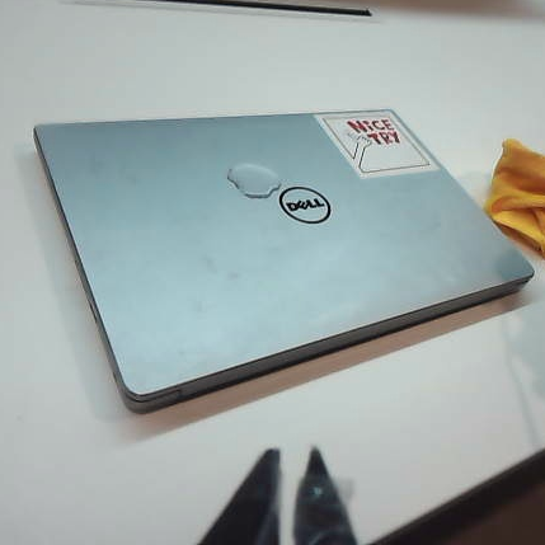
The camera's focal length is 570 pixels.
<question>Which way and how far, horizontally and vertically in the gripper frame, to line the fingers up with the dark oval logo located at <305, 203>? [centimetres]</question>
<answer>2.8 to the left, 10.8 down</answer>
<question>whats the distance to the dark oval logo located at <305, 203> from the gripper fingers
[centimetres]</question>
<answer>35.0</answer>
